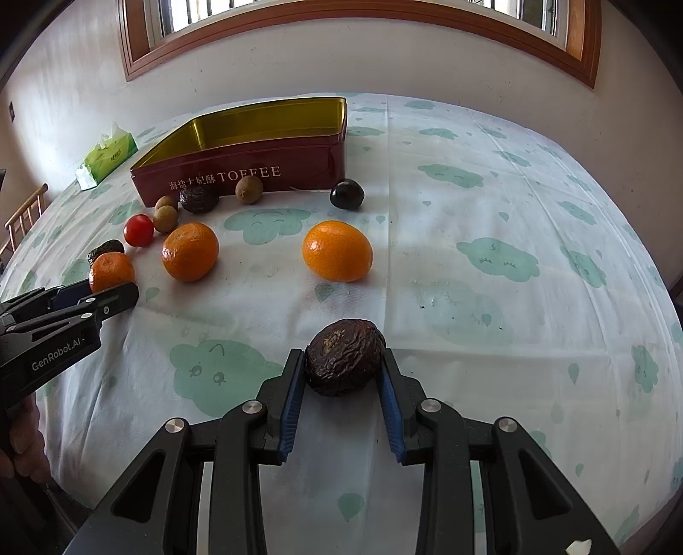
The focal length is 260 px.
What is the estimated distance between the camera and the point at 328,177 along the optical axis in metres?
0.213

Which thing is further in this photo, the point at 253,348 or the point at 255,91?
the point at 255,91

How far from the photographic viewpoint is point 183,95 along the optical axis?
57.8 centimetres

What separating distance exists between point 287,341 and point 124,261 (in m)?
0.143

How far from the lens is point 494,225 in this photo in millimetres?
194

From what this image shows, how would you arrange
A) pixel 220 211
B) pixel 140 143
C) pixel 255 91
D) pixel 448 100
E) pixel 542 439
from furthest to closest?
1. pixel 255 91
2. pixel 448 100
3. pixel 140 143
4. pixel 220 211
5. pixel 542 439

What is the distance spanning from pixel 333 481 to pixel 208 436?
0.200 feet

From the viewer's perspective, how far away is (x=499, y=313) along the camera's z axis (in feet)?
0.469

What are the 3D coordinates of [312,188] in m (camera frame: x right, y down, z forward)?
(-0.025, -0.090, 0.222)

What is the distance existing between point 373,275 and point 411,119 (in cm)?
35.7

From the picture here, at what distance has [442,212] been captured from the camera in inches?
7.93

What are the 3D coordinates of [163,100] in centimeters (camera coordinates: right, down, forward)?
(-62.5, -66.8, 58.4)

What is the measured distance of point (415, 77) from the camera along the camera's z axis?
0.491 meters

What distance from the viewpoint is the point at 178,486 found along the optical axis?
43 millimetres

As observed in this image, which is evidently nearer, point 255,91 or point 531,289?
point 531,289

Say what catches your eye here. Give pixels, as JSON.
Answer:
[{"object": "wooden chair", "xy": [21, 218]}]

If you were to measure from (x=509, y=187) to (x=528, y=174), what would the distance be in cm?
8.3

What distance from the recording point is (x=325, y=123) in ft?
1.043
